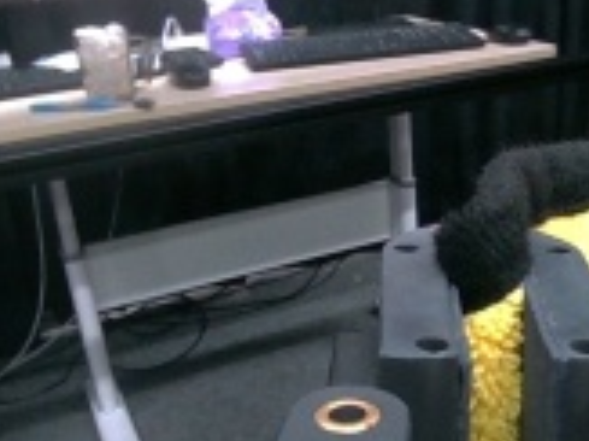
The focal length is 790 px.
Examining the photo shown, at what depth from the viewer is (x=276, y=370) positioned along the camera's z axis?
1.817 m

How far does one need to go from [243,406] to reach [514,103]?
1.262 metres

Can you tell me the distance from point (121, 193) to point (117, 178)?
0.057 metres

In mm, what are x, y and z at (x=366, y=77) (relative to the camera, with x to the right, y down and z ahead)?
(119, -228, 1265)

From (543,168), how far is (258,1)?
1.449 meters

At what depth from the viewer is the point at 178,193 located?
199.1 centimetres

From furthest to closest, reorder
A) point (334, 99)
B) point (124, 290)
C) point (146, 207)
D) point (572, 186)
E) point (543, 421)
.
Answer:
1. point (146, 207)
2. point (124, 290)
3. point (334, 99)
4. point (572, 186)
5. point (543, 421)

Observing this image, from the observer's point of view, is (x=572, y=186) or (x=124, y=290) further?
(x=124, y=290)

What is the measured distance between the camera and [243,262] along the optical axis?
1.766 meters

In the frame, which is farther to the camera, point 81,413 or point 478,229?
point 81,413

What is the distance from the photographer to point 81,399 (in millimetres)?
1796

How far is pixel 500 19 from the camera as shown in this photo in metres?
2.205

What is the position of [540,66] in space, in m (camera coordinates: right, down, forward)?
(0.401, -0.250, 1.247)

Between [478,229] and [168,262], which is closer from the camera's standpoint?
[478,229]

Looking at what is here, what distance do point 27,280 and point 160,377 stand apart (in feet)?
1.283

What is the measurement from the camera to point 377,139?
85.54 inches

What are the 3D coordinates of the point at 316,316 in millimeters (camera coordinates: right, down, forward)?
(61, 248, 2028)

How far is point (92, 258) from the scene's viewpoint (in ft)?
5.350

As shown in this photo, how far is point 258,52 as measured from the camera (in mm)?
1406

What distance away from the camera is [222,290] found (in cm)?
219.3

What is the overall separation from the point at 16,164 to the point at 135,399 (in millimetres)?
904

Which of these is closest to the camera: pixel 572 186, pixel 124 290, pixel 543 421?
pixel 543 421

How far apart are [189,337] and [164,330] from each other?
0.078 m
